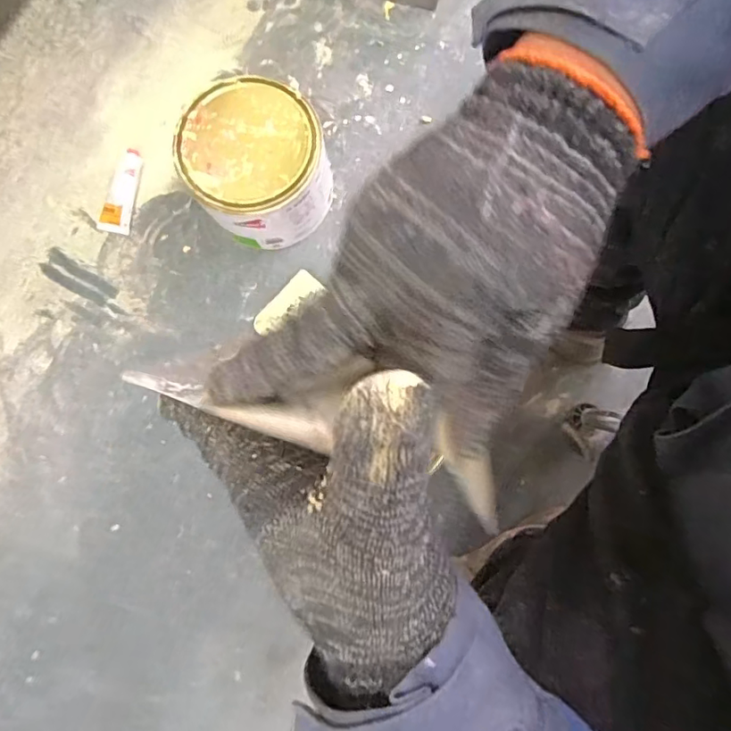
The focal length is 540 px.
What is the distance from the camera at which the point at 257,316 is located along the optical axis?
0.69 m

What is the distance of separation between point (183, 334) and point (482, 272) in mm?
589

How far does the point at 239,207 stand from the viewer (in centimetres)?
56.5

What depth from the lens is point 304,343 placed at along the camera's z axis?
192mm

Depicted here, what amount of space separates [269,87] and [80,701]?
28.67 inches

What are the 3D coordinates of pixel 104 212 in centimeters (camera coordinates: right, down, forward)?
(-34.0, -20.2, 69.5)

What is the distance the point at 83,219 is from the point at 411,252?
0.68m

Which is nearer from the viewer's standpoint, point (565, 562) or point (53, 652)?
point (565, 562)

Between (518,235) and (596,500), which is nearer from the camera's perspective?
(518,235)

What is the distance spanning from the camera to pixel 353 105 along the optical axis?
706 mm

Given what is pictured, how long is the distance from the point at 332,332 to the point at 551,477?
552mm

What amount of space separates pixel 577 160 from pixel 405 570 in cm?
14.0

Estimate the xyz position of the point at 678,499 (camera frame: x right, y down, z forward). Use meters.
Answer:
(0.206, 0.086, 0.366)

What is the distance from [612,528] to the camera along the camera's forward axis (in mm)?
382

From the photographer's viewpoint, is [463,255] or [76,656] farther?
[76,656]

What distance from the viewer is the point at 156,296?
0.70 meters

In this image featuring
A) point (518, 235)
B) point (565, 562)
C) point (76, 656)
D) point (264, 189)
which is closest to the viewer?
point (518, 235)

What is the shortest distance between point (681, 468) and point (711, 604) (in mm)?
79

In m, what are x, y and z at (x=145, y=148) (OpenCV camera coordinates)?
(-0.292, -0.290, 0.698)

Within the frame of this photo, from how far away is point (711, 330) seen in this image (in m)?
0.35

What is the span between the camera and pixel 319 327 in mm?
191

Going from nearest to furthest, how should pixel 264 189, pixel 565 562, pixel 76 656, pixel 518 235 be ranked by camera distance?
pixel 518 235 < pixel 565 562 < pixel 264 189 < pixel 76 656

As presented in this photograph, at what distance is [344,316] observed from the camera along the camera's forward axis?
187mm
